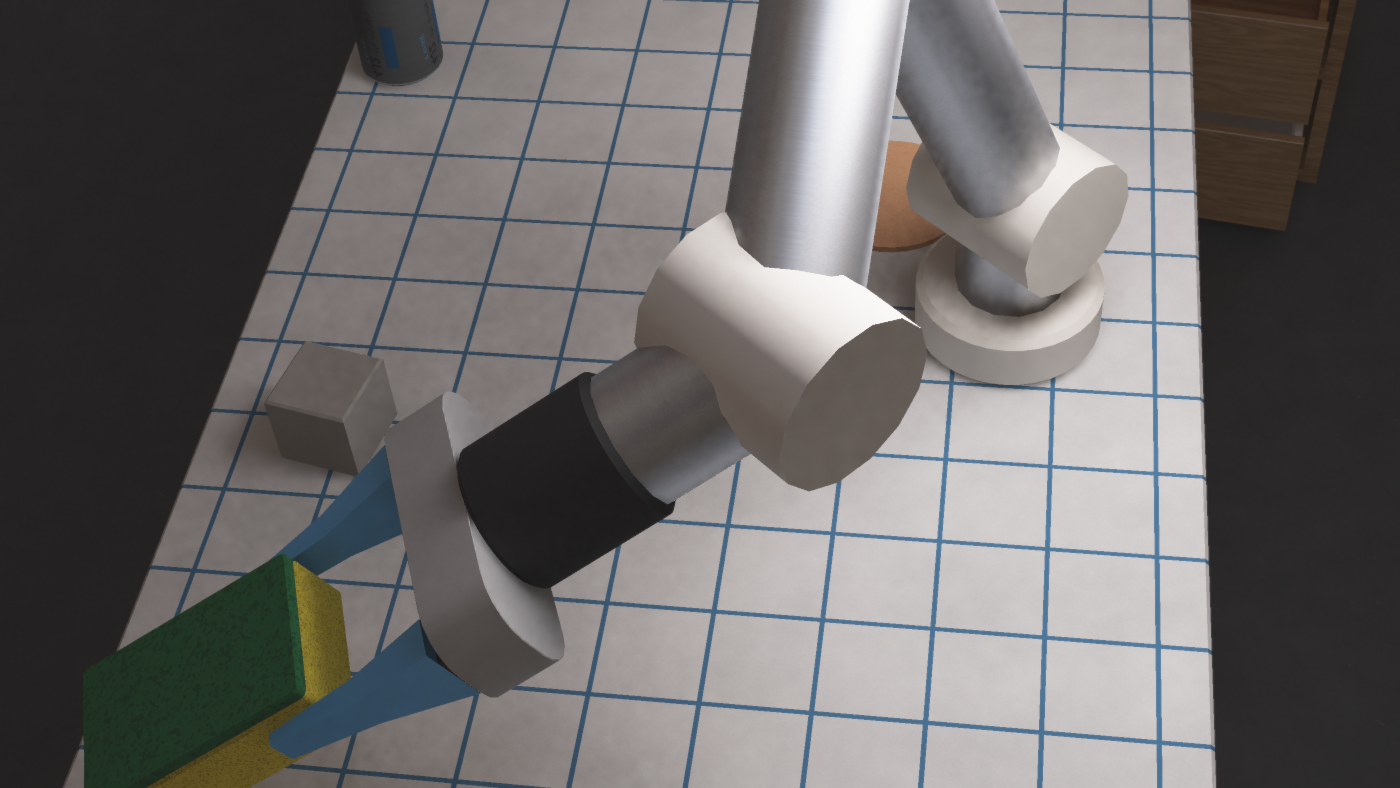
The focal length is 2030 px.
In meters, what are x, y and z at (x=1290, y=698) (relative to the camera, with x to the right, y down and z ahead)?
(0.528, 0.272, 1.818)

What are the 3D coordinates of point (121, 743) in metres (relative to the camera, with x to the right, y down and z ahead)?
(-0.241, 0.146, 0.849)

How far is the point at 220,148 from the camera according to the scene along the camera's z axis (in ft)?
7.901

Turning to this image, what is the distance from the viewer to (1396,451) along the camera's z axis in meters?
1.998

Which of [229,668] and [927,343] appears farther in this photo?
[927,343]

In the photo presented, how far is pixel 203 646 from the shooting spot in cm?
85.4

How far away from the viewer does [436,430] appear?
834 millimetres

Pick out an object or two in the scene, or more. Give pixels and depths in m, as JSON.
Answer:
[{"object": "sponge", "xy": [215, 684], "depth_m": 0.837}]

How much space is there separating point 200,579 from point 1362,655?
117.7 cm

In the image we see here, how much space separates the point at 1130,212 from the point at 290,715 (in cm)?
60.5

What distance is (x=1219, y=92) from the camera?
2.083 meters

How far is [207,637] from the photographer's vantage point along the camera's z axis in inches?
33.67

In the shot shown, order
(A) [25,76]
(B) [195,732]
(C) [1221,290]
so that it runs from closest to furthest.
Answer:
1. (B) [195,732]
2. (C) [1221,290]
3. (A) [25,76]

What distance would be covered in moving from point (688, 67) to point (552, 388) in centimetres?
28.2

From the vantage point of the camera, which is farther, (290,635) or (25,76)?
(25,76)

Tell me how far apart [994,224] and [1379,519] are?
1061 mm

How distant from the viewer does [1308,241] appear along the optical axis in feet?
7.211

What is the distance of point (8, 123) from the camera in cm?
246.3
